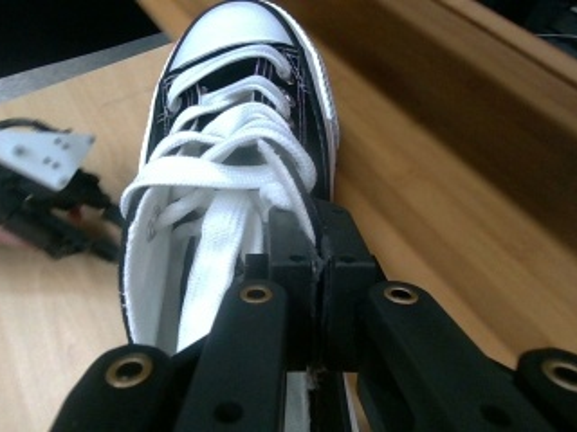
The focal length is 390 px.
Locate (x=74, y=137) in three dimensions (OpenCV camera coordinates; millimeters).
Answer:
(-171, -63, 303)

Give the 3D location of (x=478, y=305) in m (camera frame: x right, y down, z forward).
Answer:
(0.089, 0.042, 0.189)

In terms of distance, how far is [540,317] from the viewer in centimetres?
18.7

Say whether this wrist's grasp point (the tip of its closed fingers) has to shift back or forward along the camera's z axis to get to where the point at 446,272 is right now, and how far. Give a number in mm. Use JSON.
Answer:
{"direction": "forward", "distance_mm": 83}

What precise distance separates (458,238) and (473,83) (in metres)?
0.13

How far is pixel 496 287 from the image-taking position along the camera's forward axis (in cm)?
19.4

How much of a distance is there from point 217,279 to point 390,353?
5.8 centimetres

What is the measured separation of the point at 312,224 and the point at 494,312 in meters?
0.14

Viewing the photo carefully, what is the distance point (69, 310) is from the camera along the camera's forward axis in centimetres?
35.9

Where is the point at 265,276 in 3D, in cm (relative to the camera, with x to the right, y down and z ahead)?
(-0.5, 1.3, 8.5)

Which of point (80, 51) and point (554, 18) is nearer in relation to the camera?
point (80, 51)

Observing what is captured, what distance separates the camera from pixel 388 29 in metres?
0.31

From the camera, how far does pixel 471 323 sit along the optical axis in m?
0.18

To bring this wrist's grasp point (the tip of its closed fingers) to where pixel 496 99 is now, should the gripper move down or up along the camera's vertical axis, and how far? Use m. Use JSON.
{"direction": "up", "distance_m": 0.085}

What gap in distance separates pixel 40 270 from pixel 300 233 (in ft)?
1.26

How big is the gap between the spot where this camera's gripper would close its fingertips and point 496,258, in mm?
137

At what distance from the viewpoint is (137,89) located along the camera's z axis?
1.741 feet

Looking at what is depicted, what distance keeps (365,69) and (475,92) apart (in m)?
0.08

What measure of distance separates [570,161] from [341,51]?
0.16m

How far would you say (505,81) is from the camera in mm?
281

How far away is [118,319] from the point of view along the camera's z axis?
0.36m

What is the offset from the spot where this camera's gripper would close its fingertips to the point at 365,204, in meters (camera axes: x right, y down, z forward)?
(0.039, -0.013, 0.102)

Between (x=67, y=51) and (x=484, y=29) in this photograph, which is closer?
(x=484, y=29)

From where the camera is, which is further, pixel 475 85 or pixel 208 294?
pixel 475 85

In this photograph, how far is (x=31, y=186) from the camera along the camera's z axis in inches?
11.75

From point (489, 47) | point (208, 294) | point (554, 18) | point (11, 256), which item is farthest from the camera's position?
point (554, 18)

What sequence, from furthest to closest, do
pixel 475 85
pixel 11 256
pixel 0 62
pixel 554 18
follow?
pixel 554 18
pixel 0 62
pixel 11 256
pixel 475 85
